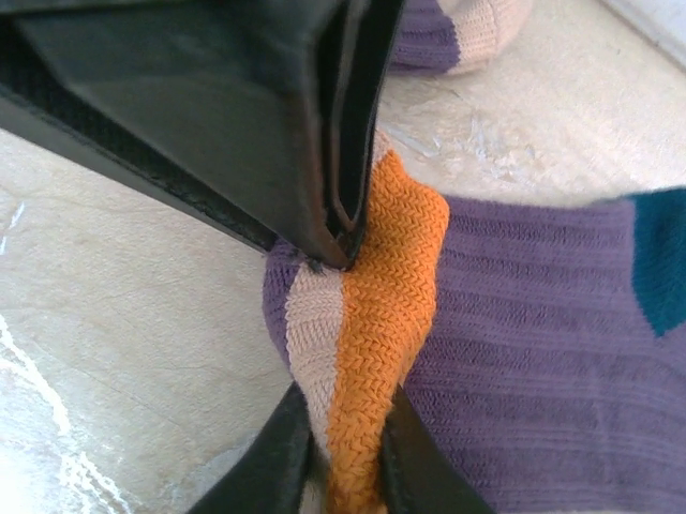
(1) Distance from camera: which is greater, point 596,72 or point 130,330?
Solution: Point 596,72.
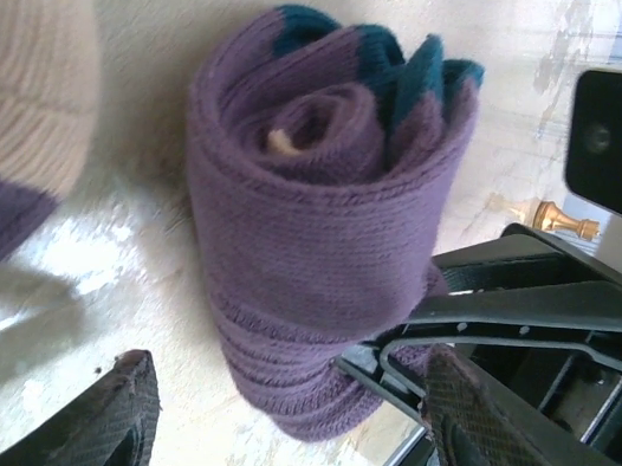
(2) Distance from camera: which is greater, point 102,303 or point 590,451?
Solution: Point 102,303.
